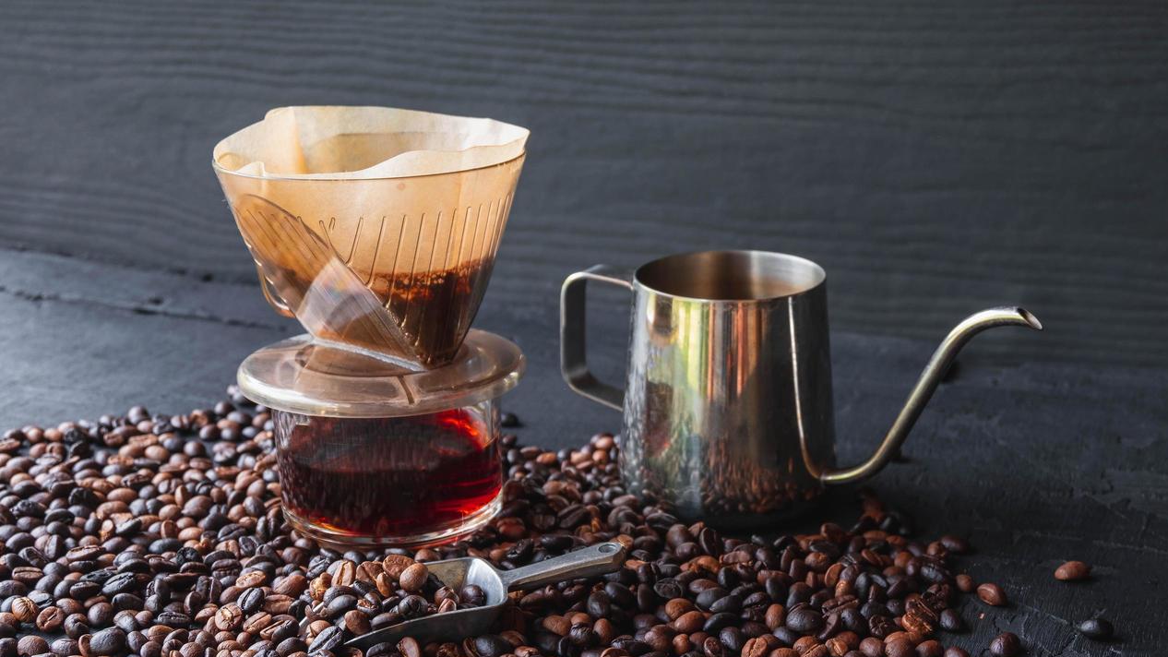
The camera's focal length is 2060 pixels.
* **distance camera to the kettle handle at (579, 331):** 81.3 cm.
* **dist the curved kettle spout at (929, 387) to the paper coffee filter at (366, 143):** 23.0 cm.
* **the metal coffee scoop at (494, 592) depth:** 71.1 cm.
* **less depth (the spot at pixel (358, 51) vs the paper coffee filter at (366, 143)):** The paper coffee filter at (366, 143).
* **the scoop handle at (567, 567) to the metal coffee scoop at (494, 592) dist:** 2.7 cm.
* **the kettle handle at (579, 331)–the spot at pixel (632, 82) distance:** 24.2 cm.
